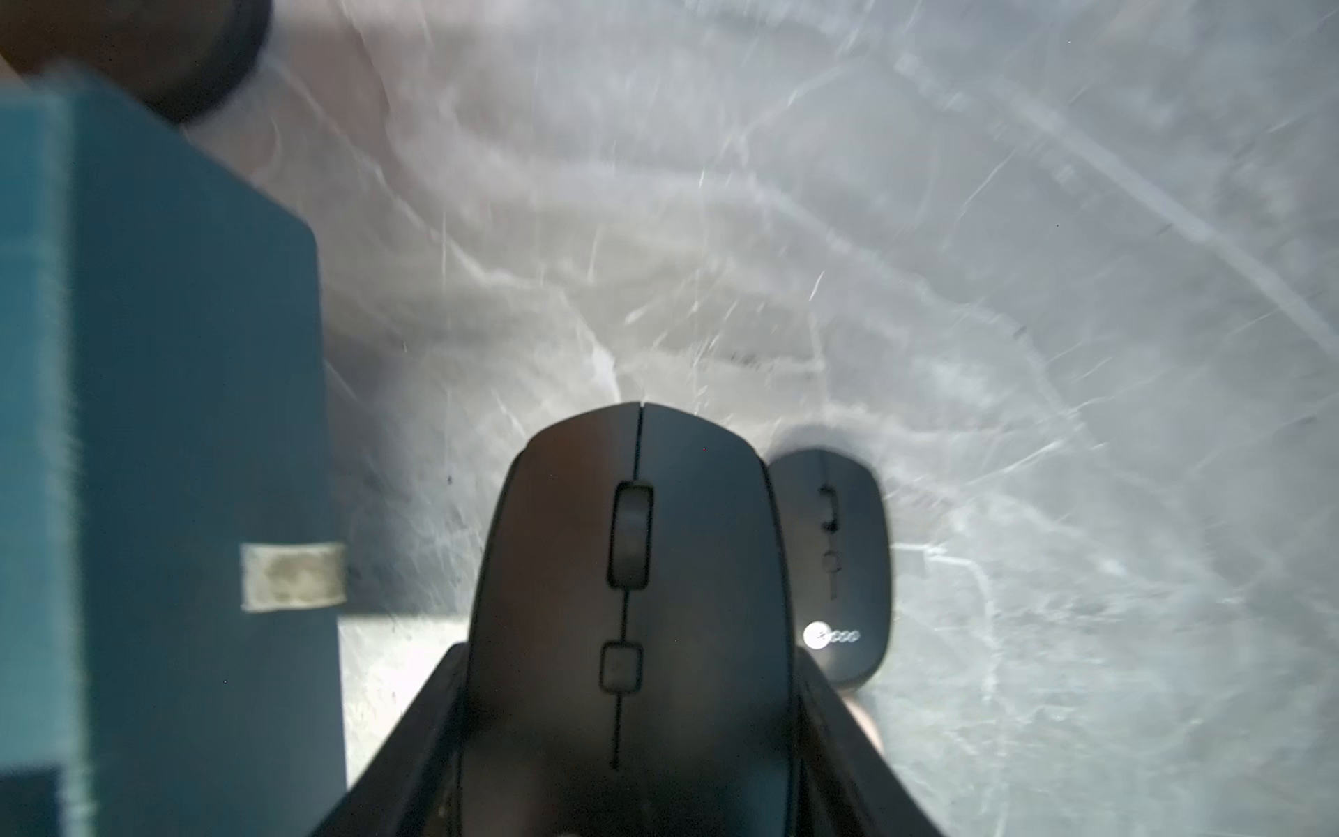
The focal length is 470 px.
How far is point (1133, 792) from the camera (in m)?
0.216
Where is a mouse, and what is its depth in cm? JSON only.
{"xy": [630, 730], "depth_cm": 7.2}
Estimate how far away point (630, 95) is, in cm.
22.2
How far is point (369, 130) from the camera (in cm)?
21.8
